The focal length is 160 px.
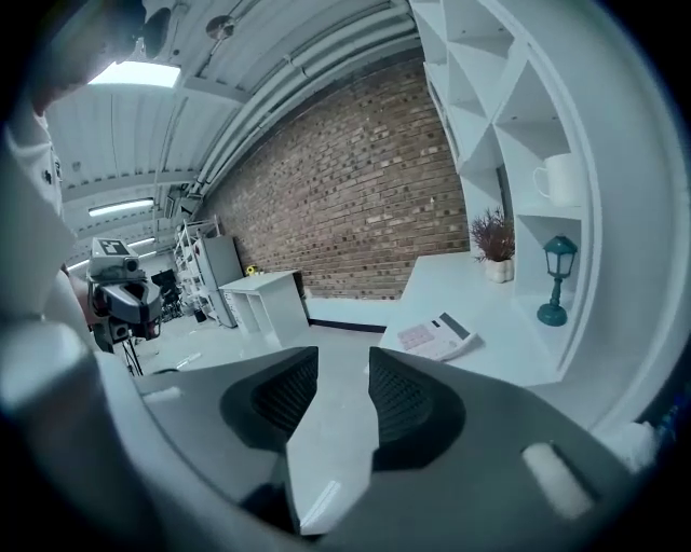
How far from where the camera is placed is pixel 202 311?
2.980 m

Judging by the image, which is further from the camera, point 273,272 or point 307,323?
point 273,272

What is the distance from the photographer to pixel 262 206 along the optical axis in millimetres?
1977

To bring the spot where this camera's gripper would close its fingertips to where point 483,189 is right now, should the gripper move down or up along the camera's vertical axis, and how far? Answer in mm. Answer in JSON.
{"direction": "up", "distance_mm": 573}

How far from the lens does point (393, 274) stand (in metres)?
1.418

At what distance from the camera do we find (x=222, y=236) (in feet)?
7.752

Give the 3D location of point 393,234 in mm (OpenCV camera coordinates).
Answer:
(400, -312, 1316)

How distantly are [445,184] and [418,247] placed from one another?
524mm

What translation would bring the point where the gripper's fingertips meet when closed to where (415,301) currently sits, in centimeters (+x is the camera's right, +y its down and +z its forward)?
(25.5, 5.3, 44.5)

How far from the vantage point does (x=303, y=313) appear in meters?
1.998

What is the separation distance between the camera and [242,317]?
80.90 inches

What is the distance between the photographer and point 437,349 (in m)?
0.281

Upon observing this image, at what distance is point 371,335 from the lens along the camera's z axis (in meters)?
1.601

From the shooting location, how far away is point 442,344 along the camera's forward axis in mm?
287

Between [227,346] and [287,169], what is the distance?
2455 millimetres

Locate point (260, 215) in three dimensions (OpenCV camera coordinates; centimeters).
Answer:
(-117.2, -78.4, 204.2)

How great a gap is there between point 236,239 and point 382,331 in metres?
2.751

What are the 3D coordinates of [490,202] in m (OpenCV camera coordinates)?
(0.913, -0.439, 0.781)

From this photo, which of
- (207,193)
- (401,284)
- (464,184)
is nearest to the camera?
(464,184)

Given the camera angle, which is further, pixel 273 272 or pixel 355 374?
pixel 273 272

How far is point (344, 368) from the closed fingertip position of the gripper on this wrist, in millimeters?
1369

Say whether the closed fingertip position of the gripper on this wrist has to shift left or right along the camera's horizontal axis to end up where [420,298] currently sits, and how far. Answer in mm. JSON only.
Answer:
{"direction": "right", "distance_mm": 281}

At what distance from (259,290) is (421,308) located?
1.487 m

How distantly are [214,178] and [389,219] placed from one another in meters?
2.975

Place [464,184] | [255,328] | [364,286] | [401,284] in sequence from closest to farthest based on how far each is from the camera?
[464,184] < [401,284] < [364,286] < [255,328]

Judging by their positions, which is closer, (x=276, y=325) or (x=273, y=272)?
(x=276, y=325)

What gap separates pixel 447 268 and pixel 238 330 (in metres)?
2.942
